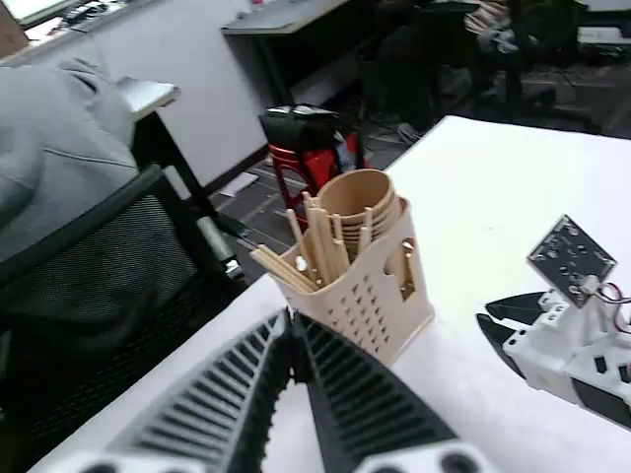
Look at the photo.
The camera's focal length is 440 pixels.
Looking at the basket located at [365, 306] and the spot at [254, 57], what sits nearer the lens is the basket located at [365, 306].
